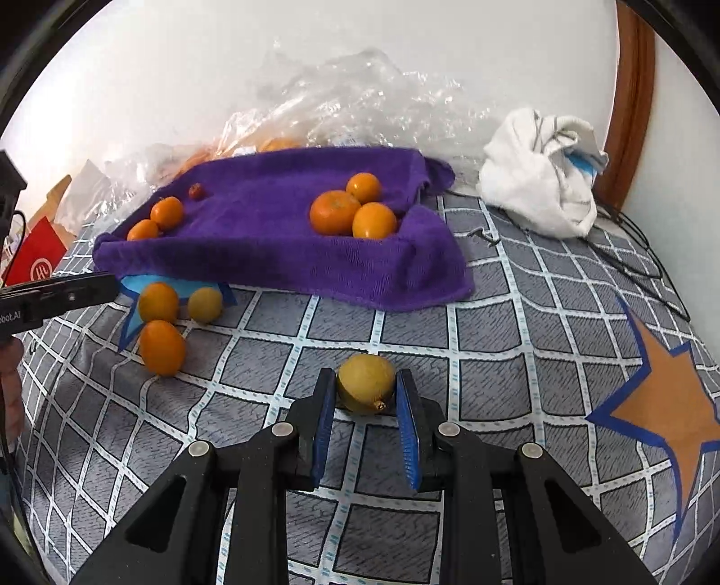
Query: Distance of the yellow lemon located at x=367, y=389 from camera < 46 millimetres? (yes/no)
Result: no
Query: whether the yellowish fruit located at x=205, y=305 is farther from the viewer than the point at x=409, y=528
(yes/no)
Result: yes
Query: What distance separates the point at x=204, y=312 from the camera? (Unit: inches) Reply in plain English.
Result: Looking through the camera, the point at x=204, y=312 is about 6.3 inches away.
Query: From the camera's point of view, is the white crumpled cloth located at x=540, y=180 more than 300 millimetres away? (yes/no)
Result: no
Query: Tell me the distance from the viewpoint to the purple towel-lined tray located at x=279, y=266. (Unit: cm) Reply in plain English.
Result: The range from the camera to the purple towel-lined tray located at x=279, y=266 is 17.3 centimetres.
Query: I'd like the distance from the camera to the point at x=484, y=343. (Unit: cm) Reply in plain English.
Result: From where the picture was taken, the point at x=484, y=343 is about 14.4 centimetres away.
